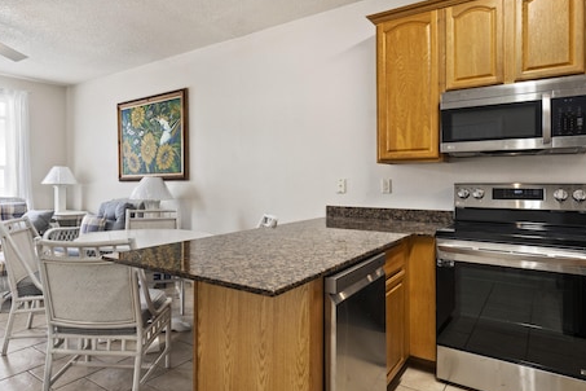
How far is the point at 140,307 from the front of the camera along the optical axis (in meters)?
1.89

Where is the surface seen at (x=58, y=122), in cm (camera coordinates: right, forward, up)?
(-359, 566, 112)

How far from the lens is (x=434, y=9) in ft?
8.43

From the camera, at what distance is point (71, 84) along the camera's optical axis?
5646 millimetres

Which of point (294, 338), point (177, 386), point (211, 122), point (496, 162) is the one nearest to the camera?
point (294, 338)

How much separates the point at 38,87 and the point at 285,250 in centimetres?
549

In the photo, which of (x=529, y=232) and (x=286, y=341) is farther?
(x=529, y=232)

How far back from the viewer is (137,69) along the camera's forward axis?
484cm

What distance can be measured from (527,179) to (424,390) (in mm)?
1441

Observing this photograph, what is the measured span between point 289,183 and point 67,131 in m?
4.16

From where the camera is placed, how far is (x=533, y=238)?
2.22 metres

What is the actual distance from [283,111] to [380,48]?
1.11 metres

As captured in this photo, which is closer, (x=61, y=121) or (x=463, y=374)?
(x=463, y=374)

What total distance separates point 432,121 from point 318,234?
1.08 m

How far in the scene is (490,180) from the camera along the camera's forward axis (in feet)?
9.04

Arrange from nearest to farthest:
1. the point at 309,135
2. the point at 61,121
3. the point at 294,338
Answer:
1. the point at 294,338
2. the point at 309,135
3. the point at 61,121

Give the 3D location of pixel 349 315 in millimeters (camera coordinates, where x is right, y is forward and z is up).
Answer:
(217, 1602, -471)

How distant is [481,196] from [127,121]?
13.7 feet

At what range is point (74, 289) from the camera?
5.93 feet

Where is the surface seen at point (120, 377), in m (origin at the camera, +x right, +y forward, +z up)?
(-1.04, 2.30, -1.09)

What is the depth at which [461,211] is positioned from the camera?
2818 millimetres

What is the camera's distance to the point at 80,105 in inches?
220

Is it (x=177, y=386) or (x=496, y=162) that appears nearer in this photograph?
(x=177, y=386)
